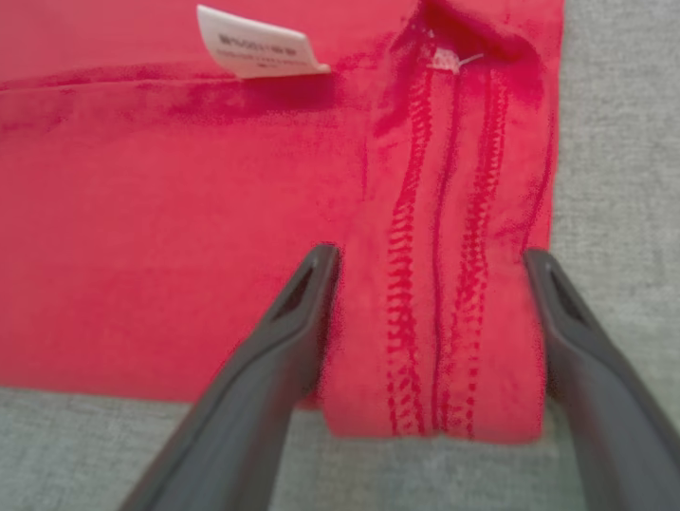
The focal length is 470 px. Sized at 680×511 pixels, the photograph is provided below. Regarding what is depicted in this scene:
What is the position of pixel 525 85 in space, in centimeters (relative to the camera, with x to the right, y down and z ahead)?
(4.9, -4.6, 11.5)

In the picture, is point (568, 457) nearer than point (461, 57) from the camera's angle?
Yes

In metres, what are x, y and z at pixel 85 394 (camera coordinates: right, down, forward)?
(-0.058, 0.032, 0.121)

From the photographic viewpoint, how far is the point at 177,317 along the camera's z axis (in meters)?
0.121

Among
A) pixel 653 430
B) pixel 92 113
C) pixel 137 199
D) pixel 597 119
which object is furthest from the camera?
pixel 92 113

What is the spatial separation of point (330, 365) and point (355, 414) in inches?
0.41

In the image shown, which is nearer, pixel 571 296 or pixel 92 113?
pixel 571 296

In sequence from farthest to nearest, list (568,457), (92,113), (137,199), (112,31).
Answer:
1. (112,31)
2. (92,113)
3. (137,199)
4. (568,457)

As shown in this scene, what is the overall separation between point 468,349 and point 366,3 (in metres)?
0.135

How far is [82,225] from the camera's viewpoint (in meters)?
0.146

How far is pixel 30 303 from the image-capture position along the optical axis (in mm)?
139

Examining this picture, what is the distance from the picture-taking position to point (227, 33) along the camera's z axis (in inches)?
5.20

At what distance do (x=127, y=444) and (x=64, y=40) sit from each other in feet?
0.582

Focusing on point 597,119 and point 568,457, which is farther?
point 597,119

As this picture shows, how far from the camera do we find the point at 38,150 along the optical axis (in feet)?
0.548

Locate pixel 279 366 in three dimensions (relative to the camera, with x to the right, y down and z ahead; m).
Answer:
(-0.010, 0.018, 0.081)

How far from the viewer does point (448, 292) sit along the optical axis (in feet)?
0.310

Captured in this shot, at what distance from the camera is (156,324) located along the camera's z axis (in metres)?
0.123

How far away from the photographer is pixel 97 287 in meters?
0.134

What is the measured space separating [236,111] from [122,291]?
60 millimetres

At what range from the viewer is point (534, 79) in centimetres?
11.6

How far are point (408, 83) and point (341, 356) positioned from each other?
0.252 ft
